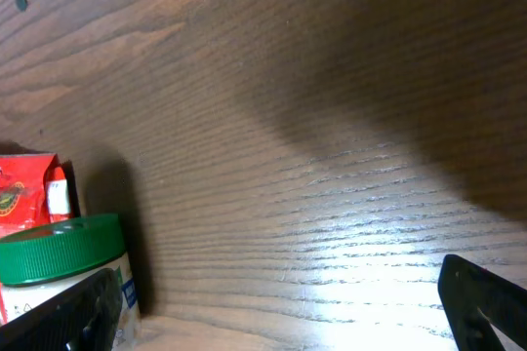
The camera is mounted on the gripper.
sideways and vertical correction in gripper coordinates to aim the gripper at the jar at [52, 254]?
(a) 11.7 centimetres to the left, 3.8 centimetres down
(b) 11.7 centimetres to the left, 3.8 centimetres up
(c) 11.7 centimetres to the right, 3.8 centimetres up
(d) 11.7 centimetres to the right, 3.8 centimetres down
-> (a) 11.7 centimetres to the left, 3.8 centimetres down
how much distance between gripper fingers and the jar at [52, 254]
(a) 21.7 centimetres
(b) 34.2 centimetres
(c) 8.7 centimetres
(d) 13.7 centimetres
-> (d) 13.7 centimetres
